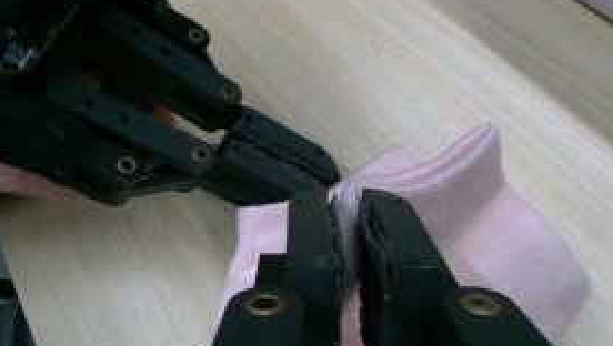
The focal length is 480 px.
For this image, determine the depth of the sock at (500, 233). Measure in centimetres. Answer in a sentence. The photo places the sock at (500, 233) at a depth of 14.6 cm.
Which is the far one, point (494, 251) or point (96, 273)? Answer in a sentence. For point (494, 251) versus point (96, 273), the deeper object is point (96, 273).
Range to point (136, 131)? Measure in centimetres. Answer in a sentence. Along the camera's viewing axis, point (136, 131) is 13.6 cm out.
